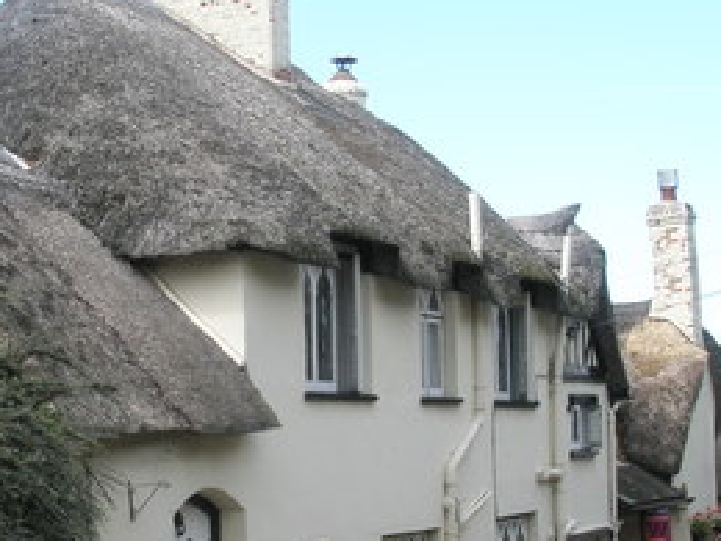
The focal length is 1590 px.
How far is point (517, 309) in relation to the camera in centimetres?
2425

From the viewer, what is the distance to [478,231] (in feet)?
72.1

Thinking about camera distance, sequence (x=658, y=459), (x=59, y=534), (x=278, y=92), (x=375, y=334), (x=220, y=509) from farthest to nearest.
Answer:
1. (x=658, y=459)
2. (x=278, y=92)
3. (x=375, y=334)
4. (x=220, y=509)
5. (x=59, y=534)

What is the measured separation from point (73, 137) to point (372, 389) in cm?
465

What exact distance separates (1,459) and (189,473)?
8488mm

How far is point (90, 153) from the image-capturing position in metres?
17.6

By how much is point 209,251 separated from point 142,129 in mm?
2189

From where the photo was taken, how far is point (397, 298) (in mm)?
19844

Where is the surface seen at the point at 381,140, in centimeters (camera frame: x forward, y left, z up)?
(2540, -32, 205)

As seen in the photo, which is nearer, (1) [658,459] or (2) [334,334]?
(2) [334,334]

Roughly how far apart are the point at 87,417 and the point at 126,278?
374 cm

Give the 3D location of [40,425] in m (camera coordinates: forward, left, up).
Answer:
(7.45, 1.52, -0.74)

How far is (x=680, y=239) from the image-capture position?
1379 inches

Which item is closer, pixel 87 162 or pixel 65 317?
pixel 65 317

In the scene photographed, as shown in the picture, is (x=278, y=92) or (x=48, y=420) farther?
(x=278, y=92)

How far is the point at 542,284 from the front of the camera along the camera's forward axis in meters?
24.0

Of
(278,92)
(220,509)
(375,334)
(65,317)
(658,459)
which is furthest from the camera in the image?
(658,459)

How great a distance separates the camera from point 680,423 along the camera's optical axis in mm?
32680

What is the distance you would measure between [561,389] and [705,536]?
9.58m

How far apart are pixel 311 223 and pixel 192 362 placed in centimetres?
271

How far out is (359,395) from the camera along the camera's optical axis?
18.6 m

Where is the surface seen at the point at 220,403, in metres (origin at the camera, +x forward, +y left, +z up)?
(15.06, 1.34, -1.27)

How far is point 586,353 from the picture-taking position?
2781 centimetres
